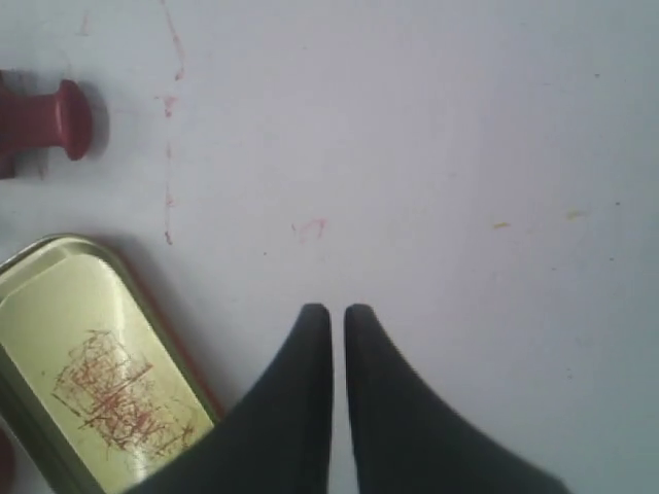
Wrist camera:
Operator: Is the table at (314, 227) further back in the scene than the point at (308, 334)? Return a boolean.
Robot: True
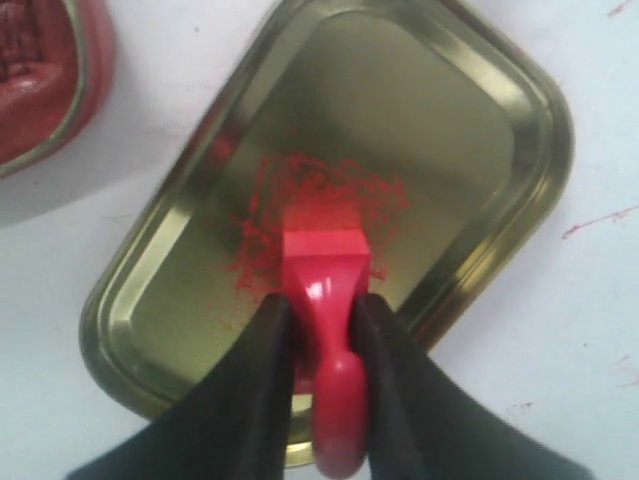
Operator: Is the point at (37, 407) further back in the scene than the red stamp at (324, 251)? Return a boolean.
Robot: True
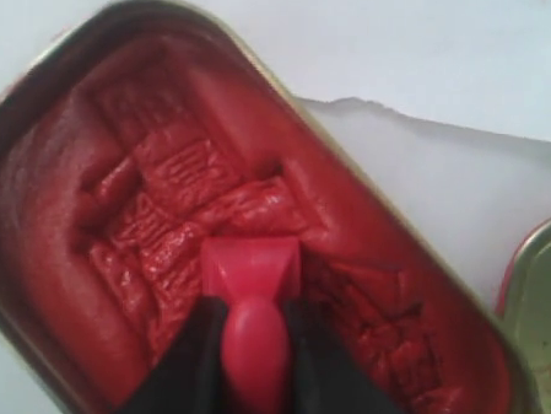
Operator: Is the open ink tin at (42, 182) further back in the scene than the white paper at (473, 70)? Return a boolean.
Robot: False
